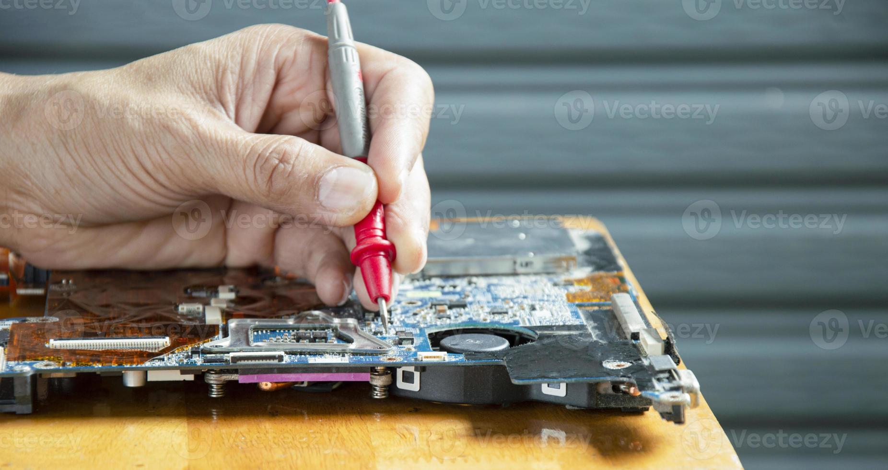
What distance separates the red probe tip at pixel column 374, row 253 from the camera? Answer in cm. 46.5 cm
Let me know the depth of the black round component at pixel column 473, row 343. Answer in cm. 42.7 cm
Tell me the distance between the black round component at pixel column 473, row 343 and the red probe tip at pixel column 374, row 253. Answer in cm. 6.0 cm
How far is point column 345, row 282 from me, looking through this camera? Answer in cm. 49.7 cm
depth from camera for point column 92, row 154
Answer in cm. 51.0 cm
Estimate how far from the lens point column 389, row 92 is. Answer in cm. 52.3 cm
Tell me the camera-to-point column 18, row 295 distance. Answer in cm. 51.4 cm
